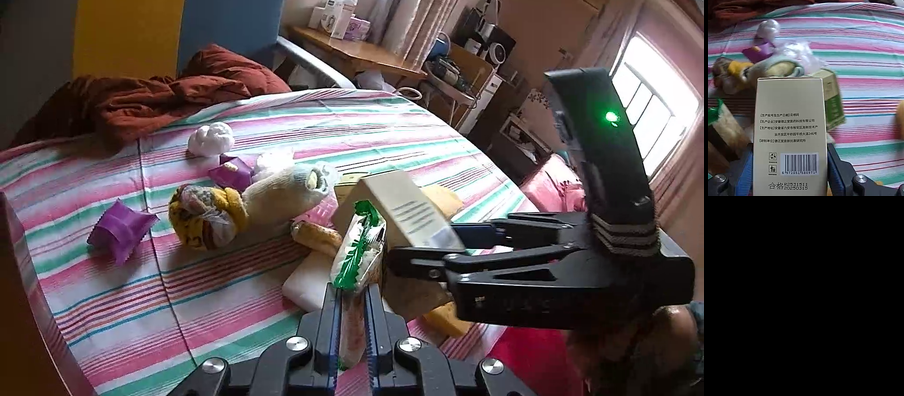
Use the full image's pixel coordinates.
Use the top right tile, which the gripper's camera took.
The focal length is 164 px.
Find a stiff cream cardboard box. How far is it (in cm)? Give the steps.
Pixel: (789, 144)
Edges: (753, 143), (826, 144)
Apparent size = sqrt((826 - 753)**2 + (144 - 143)**2) = 73 px
True size ~ 4.9 cm
Depth = focal length * true size / apparent size = 164 * 4.9 / 73 = 11.0 cm
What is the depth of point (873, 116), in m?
0.222
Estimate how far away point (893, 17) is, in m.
0.343
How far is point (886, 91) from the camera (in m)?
0.241
